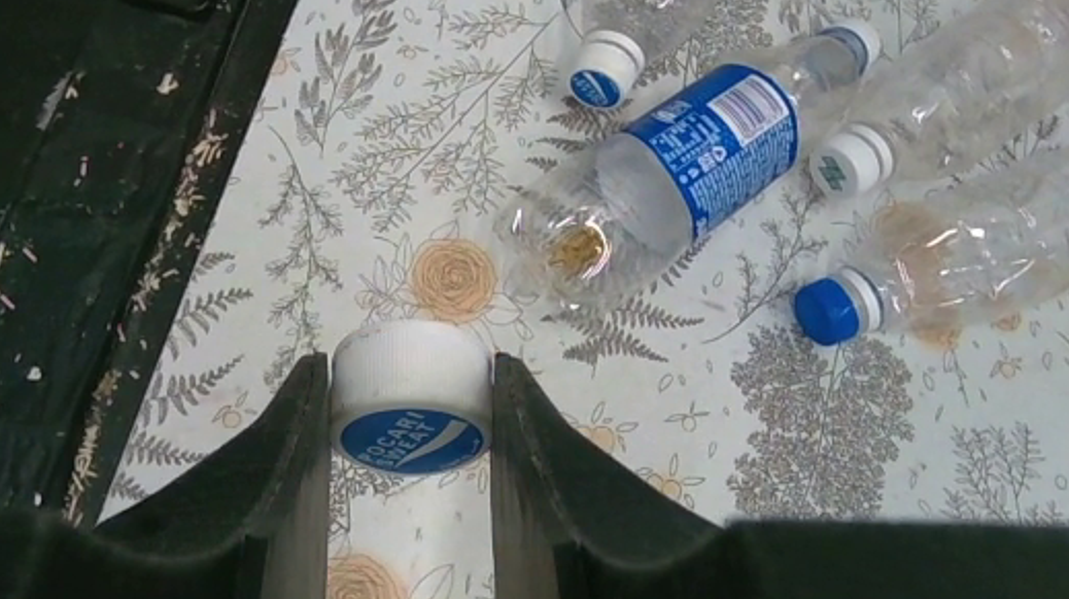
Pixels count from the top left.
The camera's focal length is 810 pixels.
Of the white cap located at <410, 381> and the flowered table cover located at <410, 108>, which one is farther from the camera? flowered table cover
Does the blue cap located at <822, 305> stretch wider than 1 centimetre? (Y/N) Y
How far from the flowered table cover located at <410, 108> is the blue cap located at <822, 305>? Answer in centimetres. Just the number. 21.3
